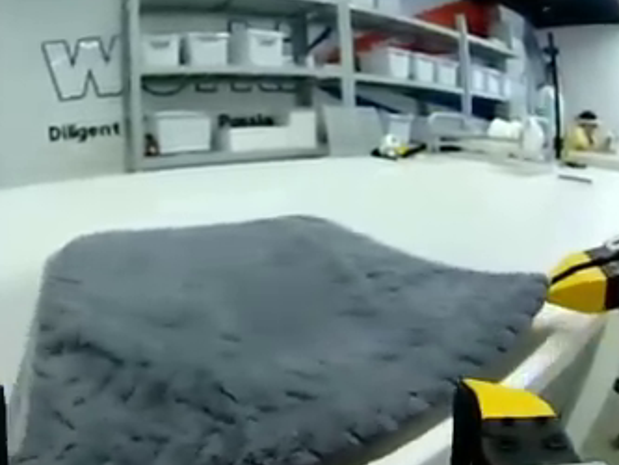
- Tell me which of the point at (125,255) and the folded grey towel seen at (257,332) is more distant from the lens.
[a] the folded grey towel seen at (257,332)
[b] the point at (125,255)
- b
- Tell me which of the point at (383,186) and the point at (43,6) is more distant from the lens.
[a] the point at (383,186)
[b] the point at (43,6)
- b
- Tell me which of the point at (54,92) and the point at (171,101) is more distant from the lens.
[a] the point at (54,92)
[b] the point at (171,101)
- b
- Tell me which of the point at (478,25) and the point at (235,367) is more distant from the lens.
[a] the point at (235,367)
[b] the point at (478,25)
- b
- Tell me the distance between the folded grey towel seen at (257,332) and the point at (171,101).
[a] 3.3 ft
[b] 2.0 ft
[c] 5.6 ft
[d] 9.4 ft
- d
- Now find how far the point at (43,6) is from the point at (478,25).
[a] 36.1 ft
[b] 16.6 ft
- b
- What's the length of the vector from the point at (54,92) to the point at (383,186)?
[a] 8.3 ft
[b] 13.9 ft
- a
